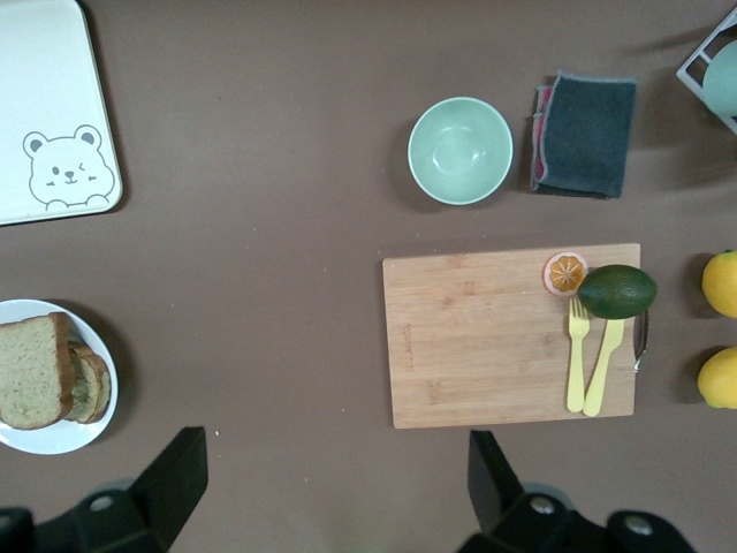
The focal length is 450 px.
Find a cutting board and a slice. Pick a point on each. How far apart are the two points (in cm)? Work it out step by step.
Cutting board: pixel (477, 331), depth ≈ 59.0 cm
Slice: pixel (37, 373), depth ≈ 56.8 cm
Offset across the image ≈ 57.2 cm
Depth offset = 59.0 − 56.8 = 2.2 cm
Total distance = √(offset across the image² + depth offset²) = √(57.2² + 2.2²) = 57.2 cm
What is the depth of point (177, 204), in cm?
58.9
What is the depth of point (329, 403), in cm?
63.0
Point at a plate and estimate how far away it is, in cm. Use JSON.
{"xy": [65, 437], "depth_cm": 63.1}
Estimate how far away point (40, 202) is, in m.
0.590
